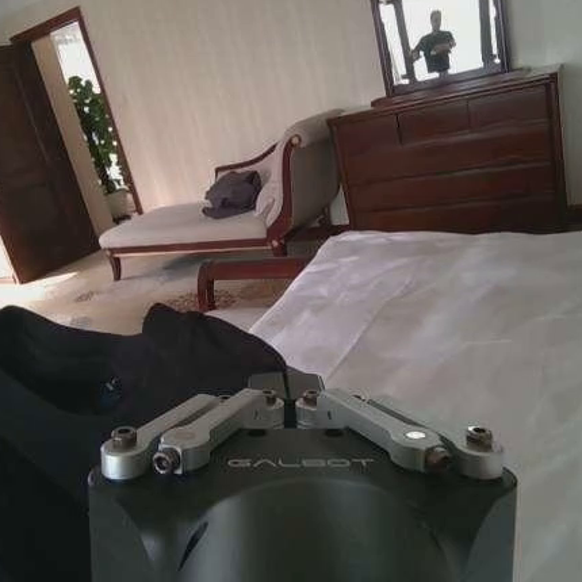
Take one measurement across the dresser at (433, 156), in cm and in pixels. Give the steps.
True size ≈ 113.3 cm
Edges: (338, 162), (561, 148)
Size in the image = √((561 − 338)² + (162 − 148)²) = 223 px
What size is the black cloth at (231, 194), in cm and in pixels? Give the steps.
True size ≈ 37.5 cm
Edges: (206, 196), (259, 192)
Size in the image = √((259 − 206)² + (196 − 192)²) = 53 px
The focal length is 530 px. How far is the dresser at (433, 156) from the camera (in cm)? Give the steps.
Depth = focal length × true size ÷ size in the image = 530 × 113.3 ÷ 223 = 269.3 cm
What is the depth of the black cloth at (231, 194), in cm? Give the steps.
Depth = focal length × true size ÷ size in the image = 530 × 37.5 ÷ 53 = 375.0 cm
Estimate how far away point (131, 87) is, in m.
4.300
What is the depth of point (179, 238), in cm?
362.3
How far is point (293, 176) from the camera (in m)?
3.023
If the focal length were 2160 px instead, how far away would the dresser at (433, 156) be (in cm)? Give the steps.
Depth = focal length × true size ÷ size in the image = 2160 × 113.3 ÷ 223 = 1097.4 cm
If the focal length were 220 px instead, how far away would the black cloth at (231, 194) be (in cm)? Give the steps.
Depth = focal length × true size ÷ size in the image = 220 × 37.5 ÷ 53 = 155.7 cm
